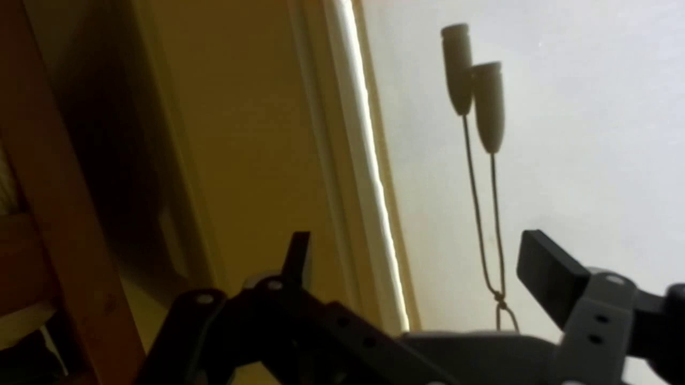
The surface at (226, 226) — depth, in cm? It's 31.1 centimetres away.
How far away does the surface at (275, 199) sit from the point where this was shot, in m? Approximately 0.251 metres.
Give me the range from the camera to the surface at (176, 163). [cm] It's 39.4 centimetres away.
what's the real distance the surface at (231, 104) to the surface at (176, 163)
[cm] I'd say 17.3 centimetres.
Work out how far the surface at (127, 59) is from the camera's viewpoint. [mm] The camera is 410 millimetres from the surface at (127, 59).
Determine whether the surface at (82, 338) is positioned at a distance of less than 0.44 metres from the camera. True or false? true
